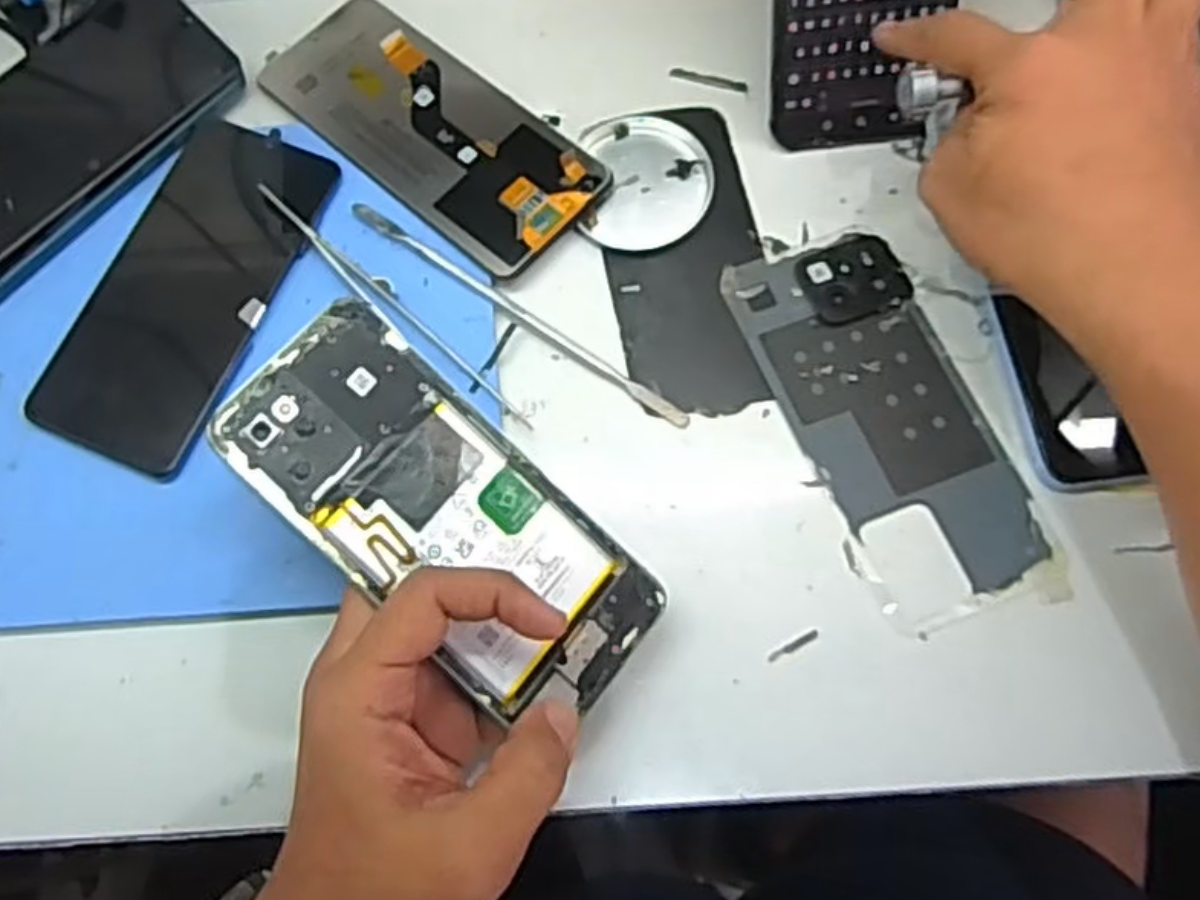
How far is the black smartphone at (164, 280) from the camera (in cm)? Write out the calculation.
Edge pixels: (277, 132), (94, 456)
Real span parallel to the image plane ≈ 15.9 cm
Span in pixels = sqrt((277 - 94)^2 + (456 - 132)^2) = 372 px
Focal length ≈ 1010 px
Depth = focal length * real span / span in pixels = 1010 * 15.9 / 372 = 43.2 cm
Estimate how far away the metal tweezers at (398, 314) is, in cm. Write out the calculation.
Edge pixels: (261, 189), (505, 399)
Real span parallel to the image plane ≈ 13.5 cm
Span in pixels = sqrt((505 - 261)^2 + (399 - 189)^2) = 322 px
Depth = focal length * real span / span in pixels = 1010 * 13.5 / 322 = 42.3 cm
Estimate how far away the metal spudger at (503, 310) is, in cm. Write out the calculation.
Edge pixels: (355, 204), (686, 429)
Real span parallel to the image plane ≈ 17.0 cm
Span in pixels = sqrt((686 - 355)^2 + (429 - 204)^2) = 400 px
Depth = focal length * real span / span in pixels = 1010 * 17.0 / 400 = 42.9 cm
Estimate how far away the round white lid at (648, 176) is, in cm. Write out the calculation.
Edge pixels: (647, 114), (647, 255)
Real span parallel to the image plane ≈ 6.2 cm
Span in pixels = 255 - 114 = 141 px
Depth = focal length * real span / span in pixels = 1010 * 6.2 / 141 = 44.4 cm
